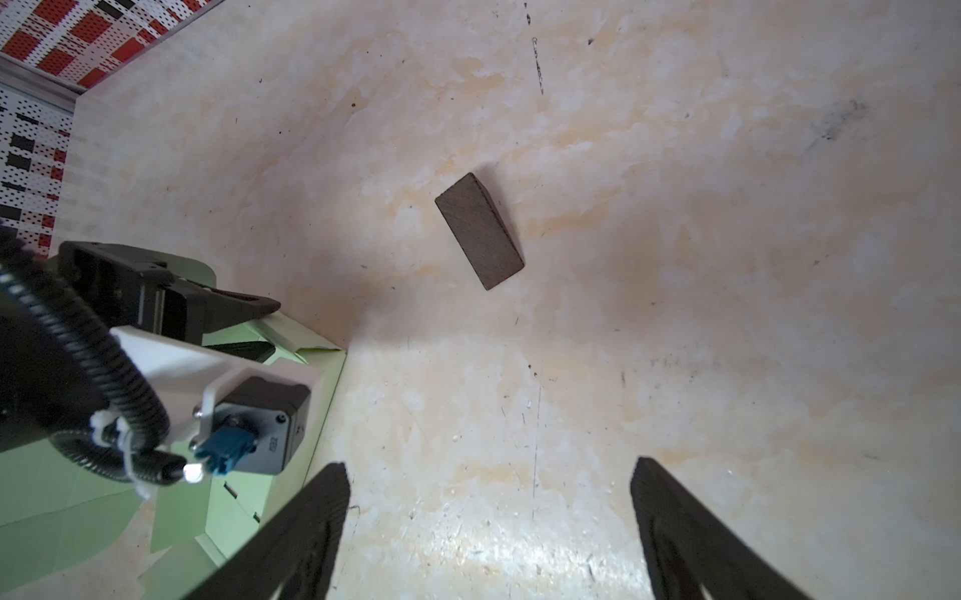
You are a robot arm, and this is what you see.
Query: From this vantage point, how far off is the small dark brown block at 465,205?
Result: 8.3 inches
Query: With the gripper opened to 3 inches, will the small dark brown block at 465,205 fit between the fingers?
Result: yes
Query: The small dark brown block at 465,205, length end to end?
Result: 2.5 inches
